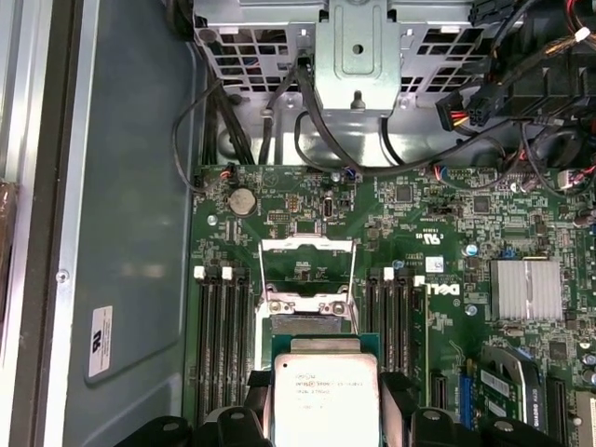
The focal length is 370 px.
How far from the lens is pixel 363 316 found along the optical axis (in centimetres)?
27.2

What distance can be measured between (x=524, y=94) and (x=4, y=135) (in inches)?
16.11

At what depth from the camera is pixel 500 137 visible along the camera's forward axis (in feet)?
0.926

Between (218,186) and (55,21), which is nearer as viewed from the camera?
(55,21)

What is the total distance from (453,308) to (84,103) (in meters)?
0.258

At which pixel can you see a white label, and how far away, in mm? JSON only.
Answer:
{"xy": [101, 340], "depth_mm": 170}

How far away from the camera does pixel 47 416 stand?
128 mm

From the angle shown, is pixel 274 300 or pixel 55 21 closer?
pixel 55 21

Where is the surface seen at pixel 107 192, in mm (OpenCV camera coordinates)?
(-88, -17, 169)

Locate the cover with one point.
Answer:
(307, 244)

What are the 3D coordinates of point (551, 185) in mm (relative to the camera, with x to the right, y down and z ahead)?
(192, -32, 276)

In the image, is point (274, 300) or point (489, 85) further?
point (274, 300)

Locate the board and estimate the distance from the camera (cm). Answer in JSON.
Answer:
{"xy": [447, 234], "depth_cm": 27.6}

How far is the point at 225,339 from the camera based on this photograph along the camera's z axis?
27.2 centimetres

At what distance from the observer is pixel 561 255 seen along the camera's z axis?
0.270 m

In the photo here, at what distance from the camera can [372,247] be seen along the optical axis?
277mm

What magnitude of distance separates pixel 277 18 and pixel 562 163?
9.25 inches

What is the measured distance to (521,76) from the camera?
0.681ft

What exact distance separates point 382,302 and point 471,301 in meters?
0.067

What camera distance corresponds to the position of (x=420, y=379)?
0.263 m
